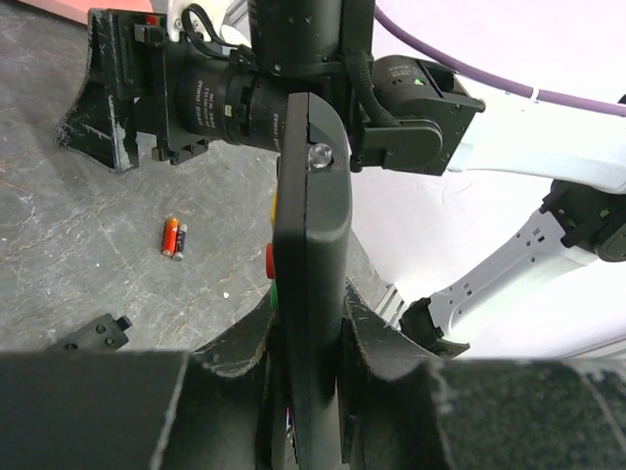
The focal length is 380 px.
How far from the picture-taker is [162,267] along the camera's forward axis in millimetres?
356

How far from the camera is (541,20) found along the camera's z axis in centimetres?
67.5

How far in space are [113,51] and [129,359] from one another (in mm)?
249

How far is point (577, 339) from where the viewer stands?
754mm

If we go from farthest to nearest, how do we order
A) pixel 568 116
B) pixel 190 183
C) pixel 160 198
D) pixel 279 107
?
pixel 190 183 > pixel 160 198 > pixel 568 116 > pixel 279 107

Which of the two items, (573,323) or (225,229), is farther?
(573,323)

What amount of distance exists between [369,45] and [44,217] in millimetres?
263

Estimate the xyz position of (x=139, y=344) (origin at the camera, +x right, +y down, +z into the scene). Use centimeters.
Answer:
(-14.1, 8.5, 29.9)

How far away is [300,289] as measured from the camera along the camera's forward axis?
72mm

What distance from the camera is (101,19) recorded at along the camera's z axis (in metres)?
0.217

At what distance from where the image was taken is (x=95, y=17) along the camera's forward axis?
218mm

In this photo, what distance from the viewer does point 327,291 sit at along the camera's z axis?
7.4 cm

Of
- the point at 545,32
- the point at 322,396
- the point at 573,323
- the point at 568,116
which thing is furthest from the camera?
the point at 573,323

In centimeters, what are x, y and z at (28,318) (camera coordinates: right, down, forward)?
(-18.8, 5.4, 24.5)

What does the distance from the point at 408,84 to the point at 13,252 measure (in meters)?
0.286

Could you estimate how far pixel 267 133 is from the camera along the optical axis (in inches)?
9.87

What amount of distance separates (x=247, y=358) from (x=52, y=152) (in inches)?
13.31

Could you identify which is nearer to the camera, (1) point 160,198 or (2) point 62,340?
(2) point 62,340

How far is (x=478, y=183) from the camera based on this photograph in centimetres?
76.4

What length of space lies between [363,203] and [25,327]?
2.244ft

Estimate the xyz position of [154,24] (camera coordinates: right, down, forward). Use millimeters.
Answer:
(-105, -134, 241)

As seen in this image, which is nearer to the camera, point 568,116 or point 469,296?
point 568,116

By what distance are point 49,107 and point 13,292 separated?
182 millimetres
